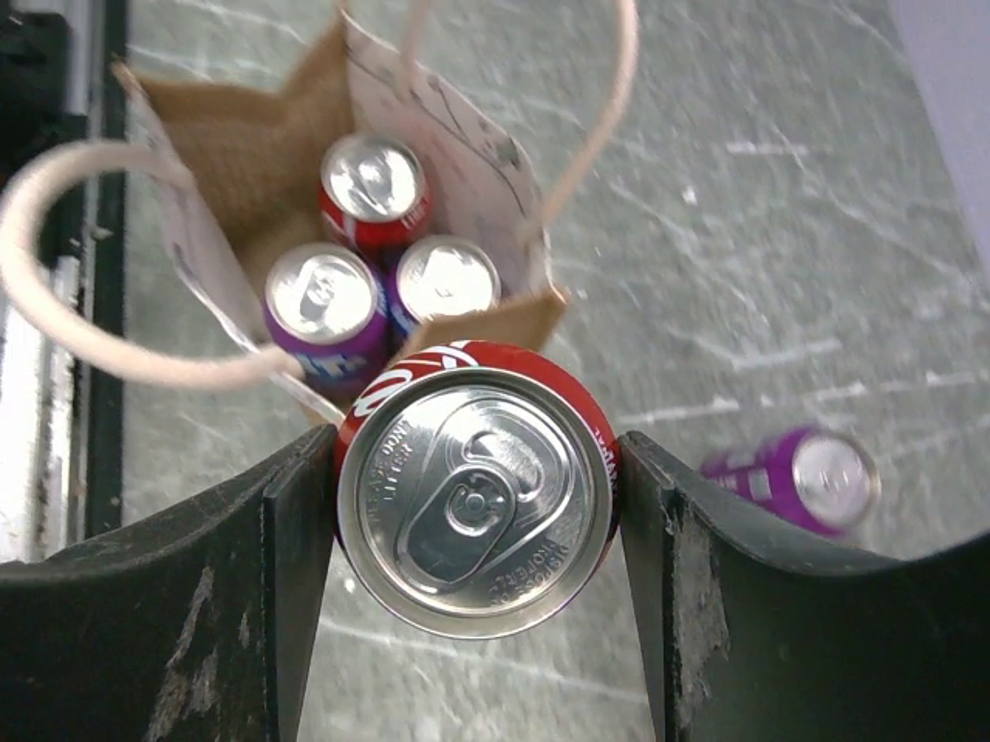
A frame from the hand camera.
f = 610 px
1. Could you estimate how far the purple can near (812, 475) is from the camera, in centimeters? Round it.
around 34 centimeters
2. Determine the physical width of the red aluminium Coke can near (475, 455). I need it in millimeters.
around 56 millimeters
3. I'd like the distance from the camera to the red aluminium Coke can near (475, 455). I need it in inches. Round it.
around 5 inches
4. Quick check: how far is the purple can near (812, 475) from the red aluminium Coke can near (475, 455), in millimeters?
around 280 millimeters
